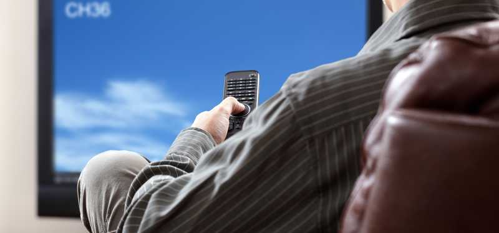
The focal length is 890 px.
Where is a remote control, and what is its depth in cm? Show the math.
Pixel: (242, 94)
Endpoints: (235, 133), (245, 70)
Span in pixels = √((245 − 235)² + (133 − 70)²) = 64 px
True span ≈ 15.0 cm
Depth = focal length × true span / span in pixels = 890 × 15.0 / 64 = 208.6 cm
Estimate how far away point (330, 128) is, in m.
1.354
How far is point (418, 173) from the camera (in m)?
1.008
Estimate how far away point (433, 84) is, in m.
1.030
